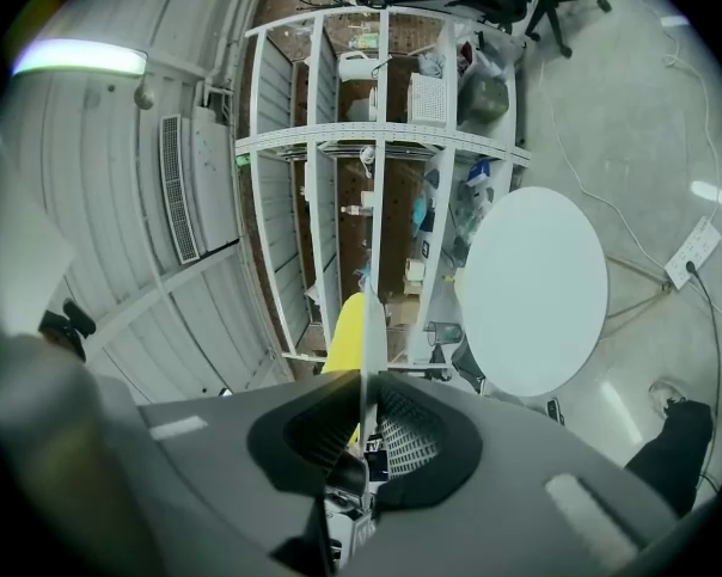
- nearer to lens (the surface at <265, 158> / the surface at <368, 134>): The surface at <368, 134>
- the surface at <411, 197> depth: 1.51 metres
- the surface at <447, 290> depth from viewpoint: 1.72 metres
